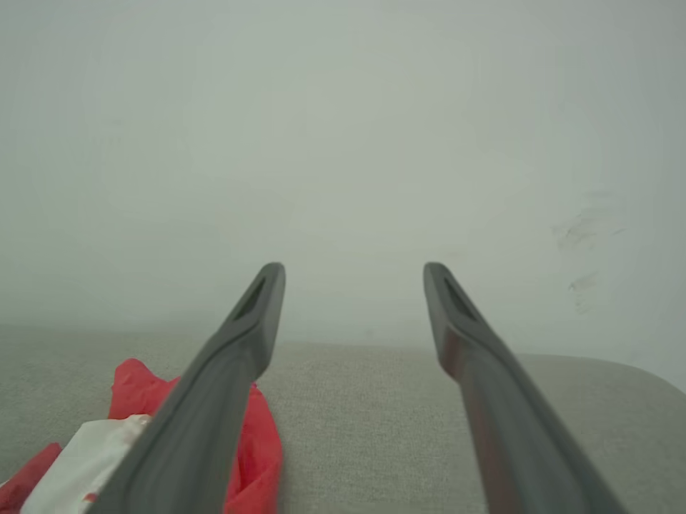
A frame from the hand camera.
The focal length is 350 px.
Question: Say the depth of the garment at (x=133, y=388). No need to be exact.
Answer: 30 cm

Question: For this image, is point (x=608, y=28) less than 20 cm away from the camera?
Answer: No

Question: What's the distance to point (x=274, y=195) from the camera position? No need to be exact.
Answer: 57 cm

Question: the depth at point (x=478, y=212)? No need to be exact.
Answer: 55 cm

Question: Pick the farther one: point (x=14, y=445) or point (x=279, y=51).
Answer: Point (x=279, y=51)

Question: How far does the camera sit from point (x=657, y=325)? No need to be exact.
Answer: 57 cm

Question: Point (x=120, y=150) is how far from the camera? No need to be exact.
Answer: 57 cm

